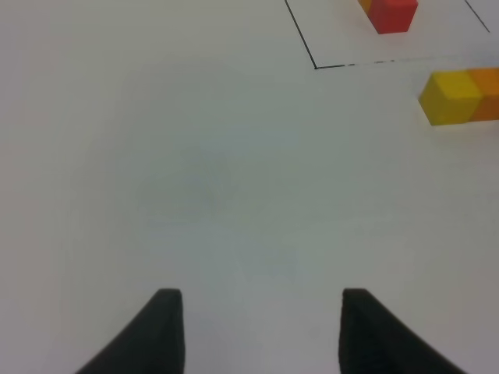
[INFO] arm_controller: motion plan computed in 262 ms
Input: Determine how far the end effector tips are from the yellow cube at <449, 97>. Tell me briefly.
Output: Around 41.9 centimeters, I'd say.
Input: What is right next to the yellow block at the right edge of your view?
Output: An orange block is right next to the yellow block.
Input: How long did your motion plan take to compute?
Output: The motion plan took 262 ms to compute.
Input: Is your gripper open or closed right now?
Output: It is open.
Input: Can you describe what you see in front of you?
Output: I see a mostly empty pale grey surface with black lines near the top, a few red, yellow and orange blocks towards the upper right, and my two black gripper fingers at the bottom.
